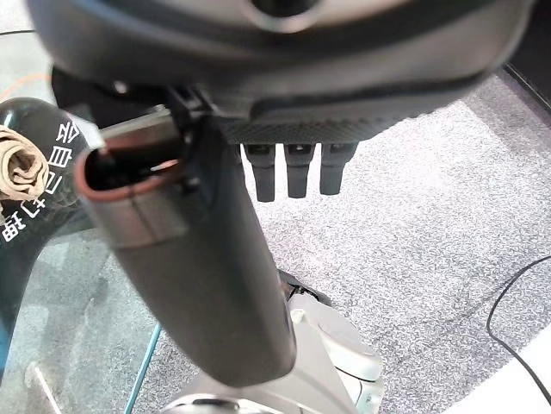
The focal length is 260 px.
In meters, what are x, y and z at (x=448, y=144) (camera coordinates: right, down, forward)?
(0.396, -0.164, 0.610)

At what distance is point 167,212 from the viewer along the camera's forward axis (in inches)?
2.26

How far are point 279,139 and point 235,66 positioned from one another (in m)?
0.03

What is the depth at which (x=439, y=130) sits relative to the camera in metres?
0.62

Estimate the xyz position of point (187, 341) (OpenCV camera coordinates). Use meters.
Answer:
(-0.028, 0.040, 0.082)

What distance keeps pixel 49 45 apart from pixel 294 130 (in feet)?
0.17

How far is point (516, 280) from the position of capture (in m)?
0.54

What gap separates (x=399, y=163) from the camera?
610 mm

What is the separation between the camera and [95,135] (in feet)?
1.05

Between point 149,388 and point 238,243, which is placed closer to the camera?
point 238,243

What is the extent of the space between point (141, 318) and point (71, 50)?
67.3cm

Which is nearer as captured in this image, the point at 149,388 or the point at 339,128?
the point at 339,128

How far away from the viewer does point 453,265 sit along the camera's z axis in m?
0.56

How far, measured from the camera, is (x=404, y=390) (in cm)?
52.7

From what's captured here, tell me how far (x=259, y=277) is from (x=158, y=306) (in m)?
0.03

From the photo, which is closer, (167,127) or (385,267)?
(167,127)

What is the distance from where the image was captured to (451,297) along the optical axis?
544 millimetres

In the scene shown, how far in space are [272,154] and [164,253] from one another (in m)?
0.06

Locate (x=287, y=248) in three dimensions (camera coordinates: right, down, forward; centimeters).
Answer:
(2.5, 7.6, 59.3)

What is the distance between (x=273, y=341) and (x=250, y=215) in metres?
0.05

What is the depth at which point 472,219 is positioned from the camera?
569mm
